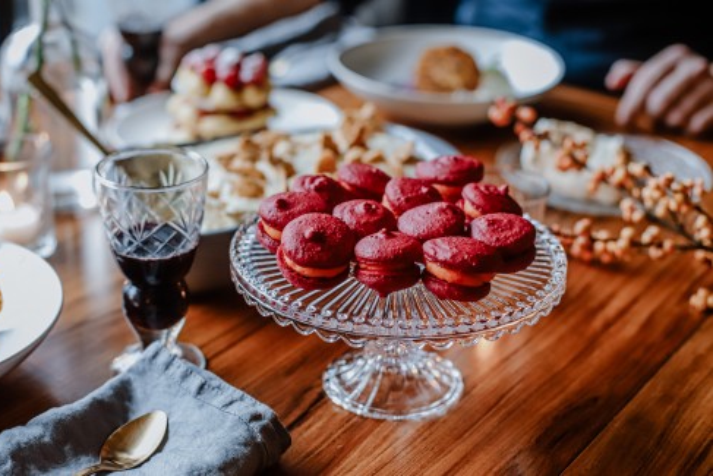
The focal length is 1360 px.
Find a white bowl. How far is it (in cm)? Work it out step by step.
Location: (406, 49)
Edges: (333, 72), (564, 69)
Size in pixels = √((564 − 333)² + (72 − 69)²) = 231 px
Physical size ≈ 25.7 cm
Depth = focal length × physical size ÷ size in pixels = 1360 × 25.7 ÷ 231 = 151.3 cm
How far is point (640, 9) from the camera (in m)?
1.722
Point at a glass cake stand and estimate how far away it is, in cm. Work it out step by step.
Location: (397, 327)
Edges: (248, 303), (538, 321)
Size in pixels = √((538 − 248)² + (321 − 303)²) = 291 px
Physical size ≈ 18.4 cm
Depth = focal length × physical size ÷ size in pixels = 1360 × 18.4 ÷ 291 = 86.0 cm
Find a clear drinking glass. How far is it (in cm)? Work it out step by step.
Location: (152, 239)
Edges: (150, 148), (167, 347)
Size in pixels = √((167 − 150)² + (347 − 148)²) = 200 px
Physical size ≈ 13.5 cm
Depth = focal length × physical size ÷ size in pixels = 1360 × 13.5 ÷ 200 = 91.8 cm
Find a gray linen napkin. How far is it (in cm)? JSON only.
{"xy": [126, 397], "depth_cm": 87.5}
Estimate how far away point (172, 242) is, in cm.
91.9
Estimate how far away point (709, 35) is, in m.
1.747
